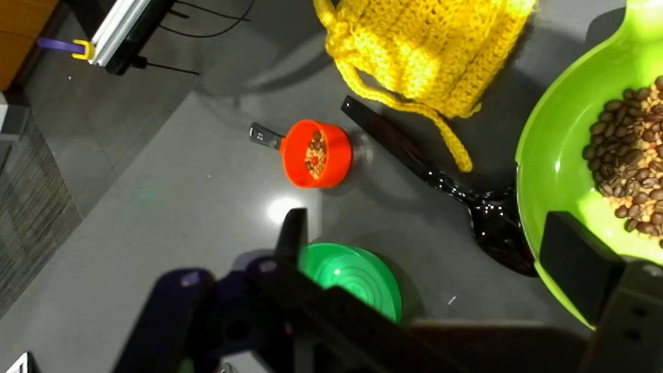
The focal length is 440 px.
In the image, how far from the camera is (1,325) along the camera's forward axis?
0.768m

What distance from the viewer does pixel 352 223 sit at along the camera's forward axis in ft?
1.396

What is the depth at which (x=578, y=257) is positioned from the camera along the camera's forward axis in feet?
0.442

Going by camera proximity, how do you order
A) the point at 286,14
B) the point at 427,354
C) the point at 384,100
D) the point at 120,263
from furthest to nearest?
1. the point at 120,263
2. the point at 286,14
3. the point at 384,100
4. the point at 427,354

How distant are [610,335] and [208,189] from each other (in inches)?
18.65

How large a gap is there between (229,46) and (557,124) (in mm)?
345

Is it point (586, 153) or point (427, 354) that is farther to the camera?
point (586, 153)

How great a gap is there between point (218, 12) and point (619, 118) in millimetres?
1577

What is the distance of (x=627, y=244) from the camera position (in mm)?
306

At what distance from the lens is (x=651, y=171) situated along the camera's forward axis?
0.290 m

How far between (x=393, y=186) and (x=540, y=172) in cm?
13.5

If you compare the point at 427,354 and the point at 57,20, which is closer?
the point at 427,354

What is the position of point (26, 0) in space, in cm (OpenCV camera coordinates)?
(-136.0, -83.1, 199.4)

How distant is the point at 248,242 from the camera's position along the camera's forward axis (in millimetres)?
491

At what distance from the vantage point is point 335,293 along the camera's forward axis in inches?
3.79

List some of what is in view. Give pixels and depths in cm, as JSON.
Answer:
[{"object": "black spoon", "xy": [496, 227], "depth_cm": 33.7}]

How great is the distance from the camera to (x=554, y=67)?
12.95 inches

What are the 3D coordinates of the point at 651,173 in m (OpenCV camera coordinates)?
(0.219, -0.009, 0.292)
